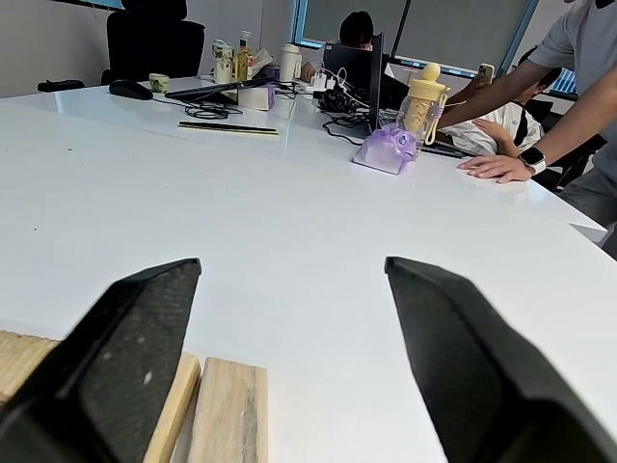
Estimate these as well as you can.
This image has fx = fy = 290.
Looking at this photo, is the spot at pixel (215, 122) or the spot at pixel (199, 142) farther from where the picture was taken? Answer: the spot at pixel (215, 122)
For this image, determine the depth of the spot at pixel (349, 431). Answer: approximately 16.0 cm
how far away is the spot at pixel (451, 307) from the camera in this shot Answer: approximately 6.4 cm
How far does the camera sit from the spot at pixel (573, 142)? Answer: approximately 69.1 cm
